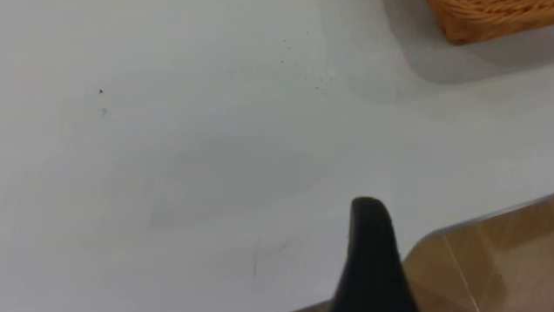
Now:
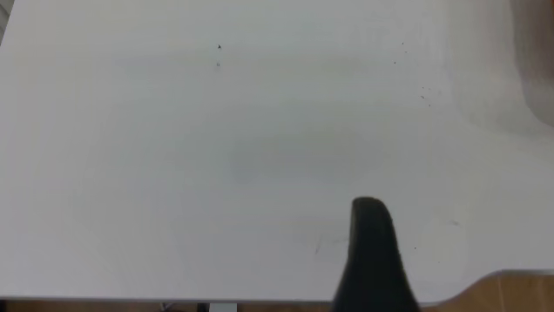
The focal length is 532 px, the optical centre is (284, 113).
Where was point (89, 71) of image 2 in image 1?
out of view
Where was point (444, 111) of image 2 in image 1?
[340, 96]
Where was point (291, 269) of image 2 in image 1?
[234, 296]
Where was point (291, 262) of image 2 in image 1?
[232, 289]
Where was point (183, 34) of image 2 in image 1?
[56, 86]
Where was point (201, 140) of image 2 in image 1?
[106, 193]
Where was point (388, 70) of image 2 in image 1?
[277, 69]
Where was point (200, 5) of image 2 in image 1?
[67, 51]
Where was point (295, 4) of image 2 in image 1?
[168, 26]
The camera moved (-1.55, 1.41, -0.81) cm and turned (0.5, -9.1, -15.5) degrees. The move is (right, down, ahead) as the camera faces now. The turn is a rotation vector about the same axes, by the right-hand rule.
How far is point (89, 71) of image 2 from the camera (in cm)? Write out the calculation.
Same point in image 1: out of view, so can't triangulate
Depth ≈ 51.0 cm
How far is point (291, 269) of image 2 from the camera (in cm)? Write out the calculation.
Same point in image 1: (234, 296)
Lens distortion: small
With the camera's turn undone = (234, 296) rotated by (-0.5, 9.1, 15.5) degrees = (270, 291)
Disparity in y = 291 - 269 = 22 px
Pixels from centre = 291 - 113 = 178 px
Depth = (focal length · move down - pixels from centre · move ahead) / disparity = (532 · 1.41 - 178 · (-0.81)) / 22 = (750.12 - (-144.18)) / 22 = 894.3 / 22 = 40.6 cm
